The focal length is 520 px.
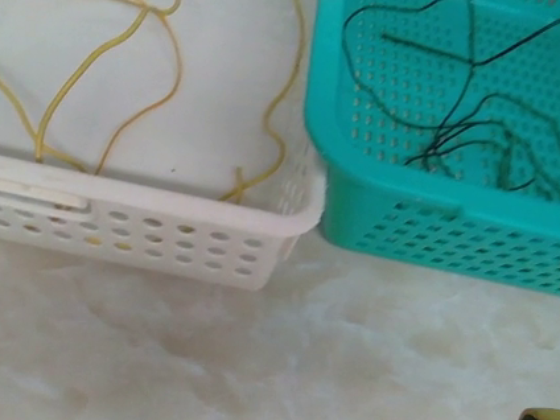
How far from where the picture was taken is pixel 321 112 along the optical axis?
20.7 cm

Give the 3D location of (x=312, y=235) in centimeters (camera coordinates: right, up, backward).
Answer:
(1.8, -1.5, -30.1)

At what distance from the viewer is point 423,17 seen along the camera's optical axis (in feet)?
1.450

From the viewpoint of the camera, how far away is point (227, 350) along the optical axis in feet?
0.825

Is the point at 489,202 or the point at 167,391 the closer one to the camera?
the point at 489,202

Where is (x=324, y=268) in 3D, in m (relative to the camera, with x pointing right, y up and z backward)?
(0.024, -0.033, -0.289)

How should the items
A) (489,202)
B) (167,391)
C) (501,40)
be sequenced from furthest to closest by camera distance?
(501,40) > (167,391) > (489,202)

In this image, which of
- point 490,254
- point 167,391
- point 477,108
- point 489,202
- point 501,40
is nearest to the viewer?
point 489,202

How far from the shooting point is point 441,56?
1.368 feet

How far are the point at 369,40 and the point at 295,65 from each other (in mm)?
72

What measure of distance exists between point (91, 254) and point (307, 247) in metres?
0.117

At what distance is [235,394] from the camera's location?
240 mm

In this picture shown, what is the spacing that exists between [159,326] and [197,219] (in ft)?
0.253

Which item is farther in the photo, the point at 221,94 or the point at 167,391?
the point at 221,94

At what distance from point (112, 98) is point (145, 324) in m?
0.155

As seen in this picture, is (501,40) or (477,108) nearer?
(477,108)

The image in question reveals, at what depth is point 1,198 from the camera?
21.7cm

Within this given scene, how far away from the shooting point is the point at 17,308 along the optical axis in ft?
0.792

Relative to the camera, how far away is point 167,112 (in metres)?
0.331

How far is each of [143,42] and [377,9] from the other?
19.4 cm

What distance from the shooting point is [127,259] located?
256mm

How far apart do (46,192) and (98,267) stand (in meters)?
0.071

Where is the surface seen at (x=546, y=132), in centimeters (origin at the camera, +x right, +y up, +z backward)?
(19.2, 5.5, -39.0)
